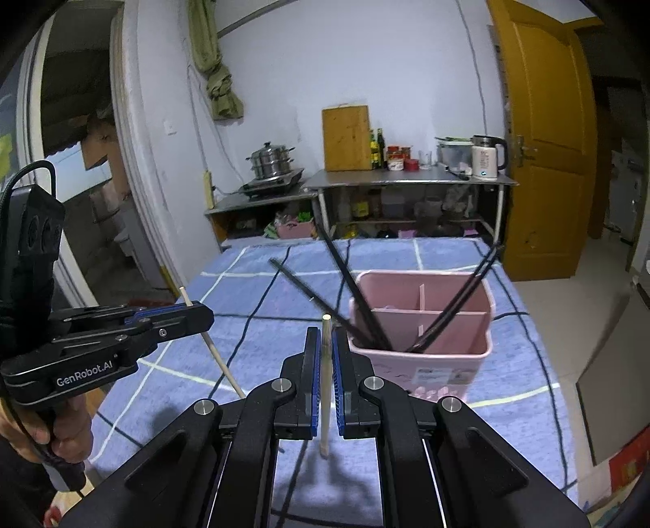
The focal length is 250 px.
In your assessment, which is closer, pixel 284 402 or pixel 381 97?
pixel 284 402

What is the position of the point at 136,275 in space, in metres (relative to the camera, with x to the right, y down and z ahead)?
(-2.141, 0.030, 2.297)

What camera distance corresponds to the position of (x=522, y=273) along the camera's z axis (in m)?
1.309

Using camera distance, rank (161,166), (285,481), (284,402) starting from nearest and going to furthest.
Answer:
(284,402)
(285,481)
(161,166)

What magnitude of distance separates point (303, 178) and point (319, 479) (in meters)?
1.705

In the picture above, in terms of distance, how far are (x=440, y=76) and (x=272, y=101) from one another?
1149 mm

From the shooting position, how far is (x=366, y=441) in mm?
238

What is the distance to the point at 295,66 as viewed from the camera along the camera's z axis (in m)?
1.243

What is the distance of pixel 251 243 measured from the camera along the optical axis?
1492 millimetres

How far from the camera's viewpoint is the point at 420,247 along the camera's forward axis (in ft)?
1.892

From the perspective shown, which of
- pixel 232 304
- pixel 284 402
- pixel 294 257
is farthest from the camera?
pixel 294 257

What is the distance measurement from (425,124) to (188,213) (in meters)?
1.562

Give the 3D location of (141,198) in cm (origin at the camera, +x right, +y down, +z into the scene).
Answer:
(-100.9, -41.5, 107.9)

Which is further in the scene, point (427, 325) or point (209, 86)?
point (209, 86)

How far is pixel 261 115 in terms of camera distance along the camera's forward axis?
1473 millimetres

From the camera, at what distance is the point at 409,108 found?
127.2cm

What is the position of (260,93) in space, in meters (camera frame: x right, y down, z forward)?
(-0.433, -1.256, 1.381)

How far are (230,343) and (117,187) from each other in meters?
2.916

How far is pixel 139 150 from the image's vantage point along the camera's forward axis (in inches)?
36.56

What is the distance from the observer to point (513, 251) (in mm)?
1255

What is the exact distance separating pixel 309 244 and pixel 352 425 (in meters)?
0.621

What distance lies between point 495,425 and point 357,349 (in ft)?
0.679

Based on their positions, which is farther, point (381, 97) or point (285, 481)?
point (381, 97)
